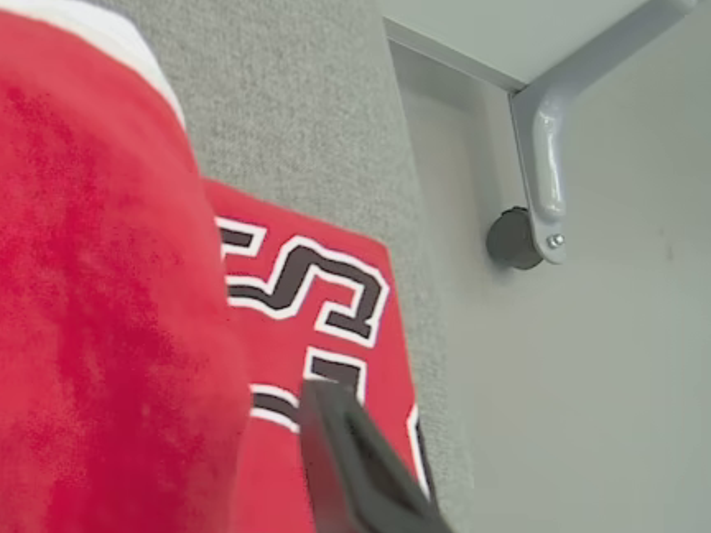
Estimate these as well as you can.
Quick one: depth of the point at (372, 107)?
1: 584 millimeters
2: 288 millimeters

2

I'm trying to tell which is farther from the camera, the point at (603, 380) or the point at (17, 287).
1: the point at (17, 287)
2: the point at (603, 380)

2

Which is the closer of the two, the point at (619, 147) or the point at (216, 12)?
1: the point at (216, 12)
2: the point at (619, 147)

1

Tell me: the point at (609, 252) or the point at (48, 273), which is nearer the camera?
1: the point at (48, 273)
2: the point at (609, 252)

1

